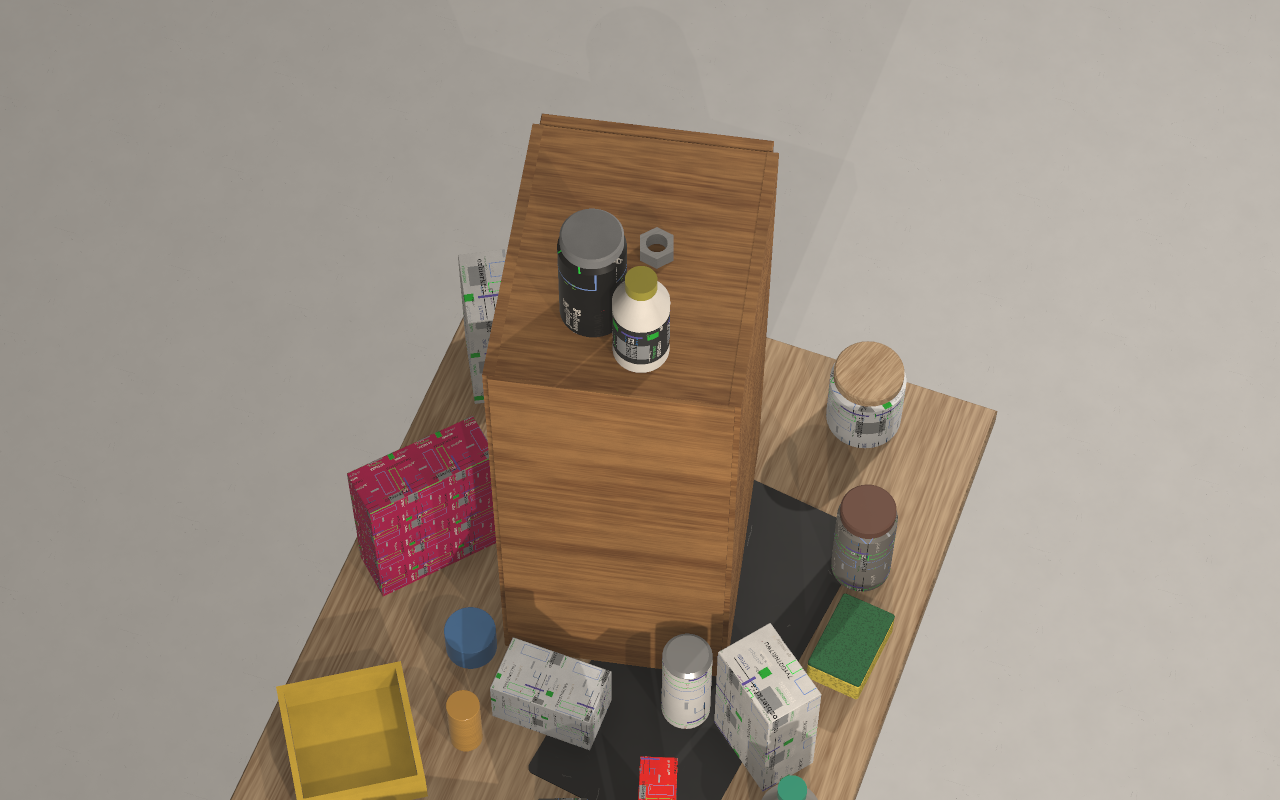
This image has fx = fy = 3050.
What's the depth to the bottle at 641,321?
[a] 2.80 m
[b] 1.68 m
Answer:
[a] 2.80 m
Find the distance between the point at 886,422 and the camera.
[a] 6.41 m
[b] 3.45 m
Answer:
[b] 3.45 m
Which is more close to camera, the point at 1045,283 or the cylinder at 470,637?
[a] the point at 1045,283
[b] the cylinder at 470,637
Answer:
[b] the cylinder at 470,637
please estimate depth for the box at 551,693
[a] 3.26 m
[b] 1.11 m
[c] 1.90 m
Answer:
[a] 3.26 m
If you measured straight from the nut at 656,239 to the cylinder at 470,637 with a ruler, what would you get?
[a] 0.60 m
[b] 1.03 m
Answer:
[a] 0.60 m
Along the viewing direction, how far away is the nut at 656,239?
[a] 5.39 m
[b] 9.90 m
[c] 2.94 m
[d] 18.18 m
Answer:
[c] 2.94 m
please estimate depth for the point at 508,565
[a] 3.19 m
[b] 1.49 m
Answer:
[a] 3.19 m
